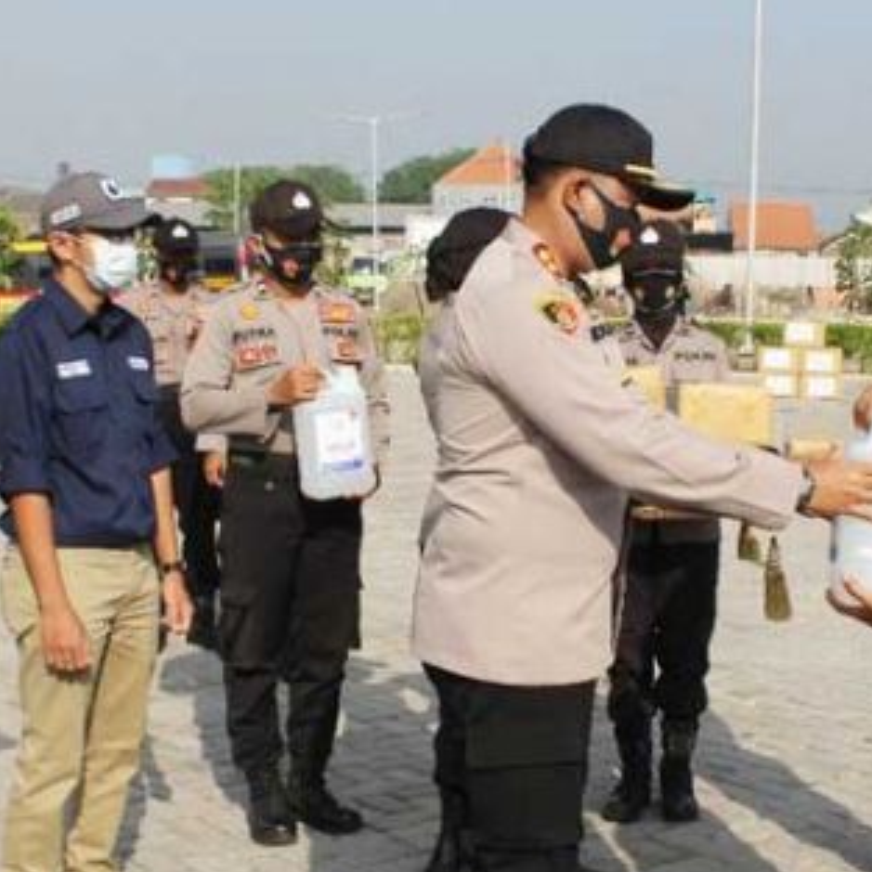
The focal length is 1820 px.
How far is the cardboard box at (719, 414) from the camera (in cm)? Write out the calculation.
Opposite edges: (676, 412), (774, 416)
Physical size: about 27.8 cm
Size in pixels = sqrt((774 - 676)^2 + (416 - 412)^2) = 98 px
Depth = focal length * physical size / size in pixels = 1820 * 27.8 / 98 = 516.3 cm
